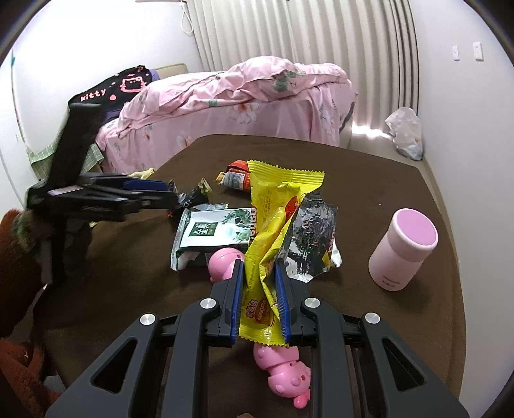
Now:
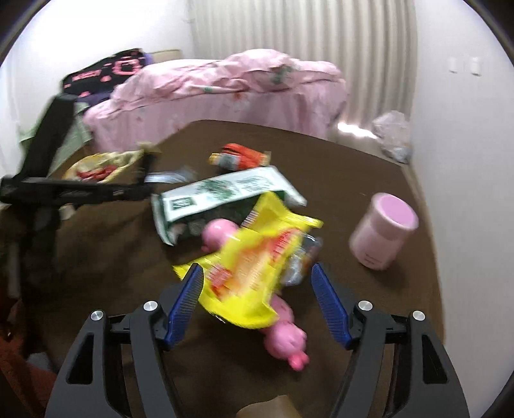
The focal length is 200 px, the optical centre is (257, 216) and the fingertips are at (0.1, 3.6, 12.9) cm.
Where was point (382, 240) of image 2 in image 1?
[401, 261]
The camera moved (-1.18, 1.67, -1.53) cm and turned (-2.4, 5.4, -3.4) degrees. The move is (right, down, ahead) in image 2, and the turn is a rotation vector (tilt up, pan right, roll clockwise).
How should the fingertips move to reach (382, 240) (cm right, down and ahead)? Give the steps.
Match in image 1: (401, 261)
Lens distortion: too large to triangulate
Depth ~ 16.1 cm
Right of the camera ~ 11.8 cm
Down from the camera ~ 2.3 cm
From the fingertips = (right, down, depth) - fingertips = (11.8, 2.3, 16.1) - (0.1, 3.6, 12.9) = (11.7, -1.3, 3.2) cm
If I closed now, would that point be between the fingertips? no
